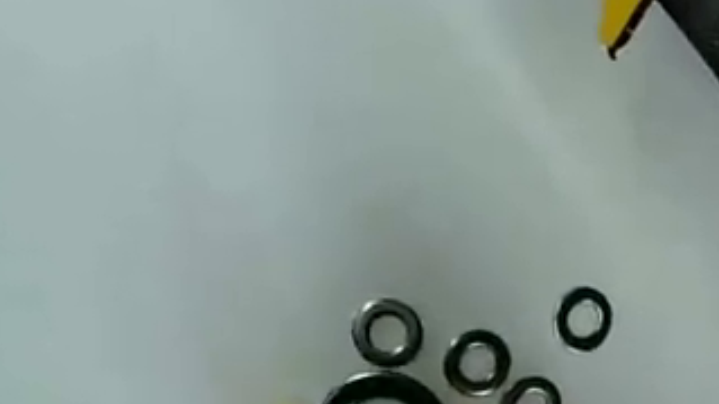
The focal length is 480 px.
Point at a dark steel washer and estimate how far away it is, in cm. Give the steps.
Pixel: (382, 310)
Opposite edges: (352, 332), (422, 332)
Size in the image = 422 - 352 = 70 px
Physical size ≈ 2.0 cm
Depth = focal length * physical size / size in the image = 480 * 2.0 / 70 = 13.7 cm
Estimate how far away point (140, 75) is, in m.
0.149
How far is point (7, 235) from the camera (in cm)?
14.1
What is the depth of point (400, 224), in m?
0.137
